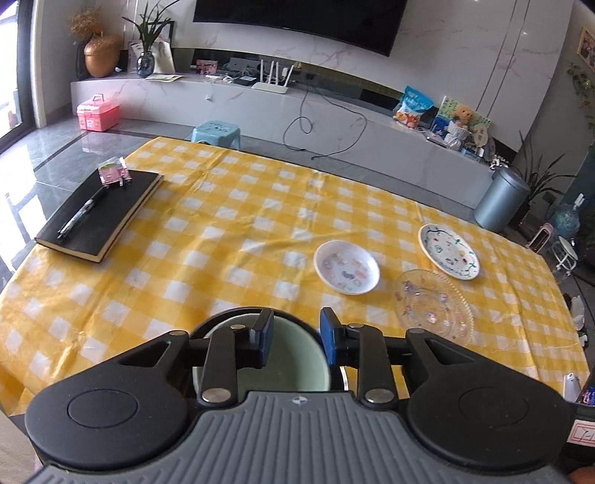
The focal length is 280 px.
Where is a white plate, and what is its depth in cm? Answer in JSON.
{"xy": [346, 266], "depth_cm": 39.3}
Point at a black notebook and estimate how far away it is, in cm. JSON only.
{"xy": [93, 236], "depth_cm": 30.1}
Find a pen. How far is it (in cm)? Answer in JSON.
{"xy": [89, 204], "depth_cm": 32.7}
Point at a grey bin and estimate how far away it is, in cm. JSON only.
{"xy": [509, 190], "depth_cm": 124.0}
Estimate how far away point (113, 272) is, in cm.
29.7
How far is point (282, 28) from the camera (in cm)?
119.1
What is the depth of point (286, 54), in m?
1.37
